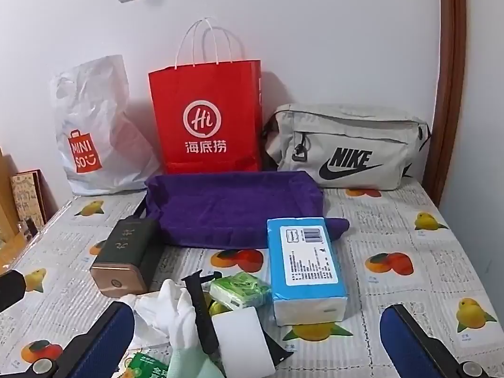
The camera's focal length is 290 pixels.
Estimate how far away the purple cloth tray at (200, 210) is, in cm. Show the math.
Physical size ≈ 34.8 cm
Edges: (146, 211), (322, 209)
Size in pixels = √((322 − 146)² + (211 − 209)²) = 176 px
Distance = focal length × physical size ÷ size in pixels = 290 × 34.8 ÷ 176 = 57.3 cm
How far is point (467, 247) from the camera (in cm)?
59.9
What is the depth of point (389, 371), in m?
0.283
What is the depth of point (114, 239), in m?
0.407
